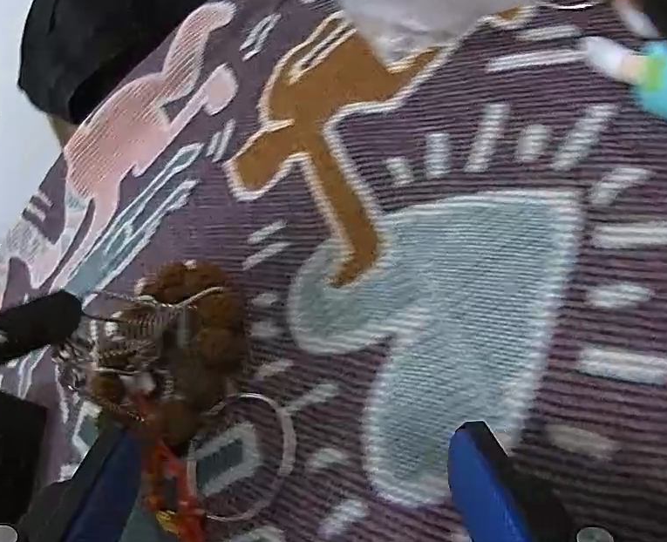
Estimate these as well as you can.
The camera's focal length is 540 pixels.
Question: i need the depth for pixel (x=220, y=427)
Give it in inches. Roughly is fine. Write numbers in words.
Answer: Eight inches

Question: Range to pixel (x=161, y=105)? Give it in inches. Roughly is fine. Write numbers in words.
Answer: Sixteen inches

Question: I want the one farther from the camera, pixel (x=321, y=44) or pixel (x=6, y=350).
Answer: Pixel (x=321, y=44)

